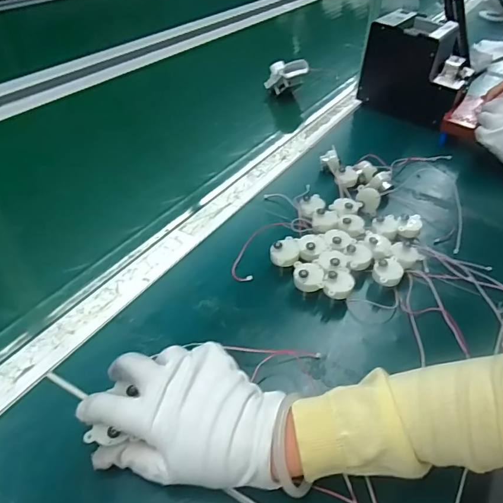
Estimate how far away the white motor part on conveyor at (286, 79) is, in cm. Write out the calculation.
Opposite edges: (264, 86), (308, 64)
Real span ≈ 9.5 cm
Span in the image = √((308 - 264)² + (86 - 64)²) = 49 px
Focal length ≈ 440 px
Depth = focal length · real span / span in the image = 440 · 9.5 / 49 = 85.3 cm
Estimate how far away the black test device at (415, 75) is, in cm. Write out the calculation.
Opposite edges: (363, 55), (471, 79)
Real span ≈ 19.8 cm
Span in the image = √((471 - 363)² + (79 - 55)²) = 111 px
Depth = focal length · real span / span in the image = 440 · 19.8 / 111 = 78.5 cm
